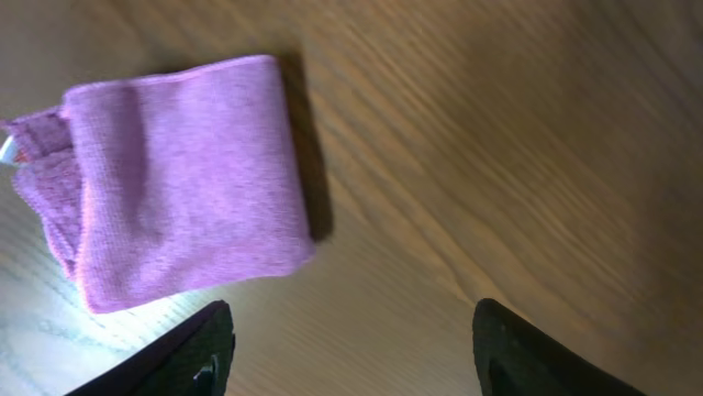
Query: how far to the thick purple cloth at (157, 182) from the fingertips
Answer in m.
Result: The fingertips are 0.15 m from the thick purple cloth.
